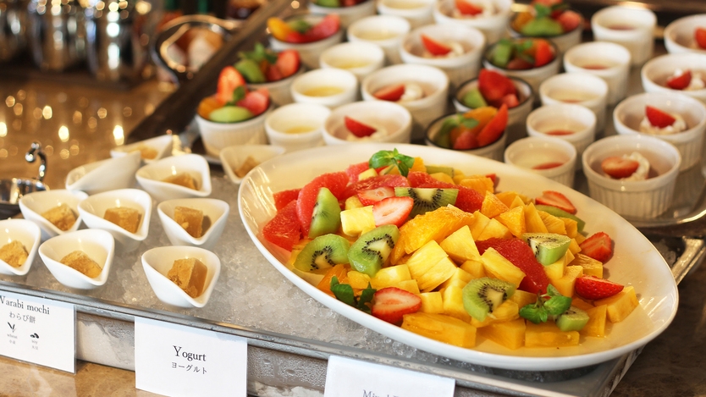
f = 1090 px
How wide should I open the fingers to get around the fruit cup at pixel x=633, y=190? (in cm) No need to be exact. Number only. 8
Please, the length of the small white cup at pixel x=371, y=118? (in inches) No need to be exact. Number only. 4
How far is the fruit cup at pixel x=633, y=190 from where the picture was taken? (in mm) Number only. 1016
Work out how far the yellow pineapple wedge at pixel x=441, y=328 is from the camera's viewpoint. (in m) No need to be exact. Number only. 0.79
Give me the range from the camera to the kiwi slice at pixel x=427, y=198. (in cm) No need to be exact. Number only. 88
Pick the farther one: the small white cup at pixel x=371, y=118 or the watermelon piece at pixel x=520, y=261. small white cup
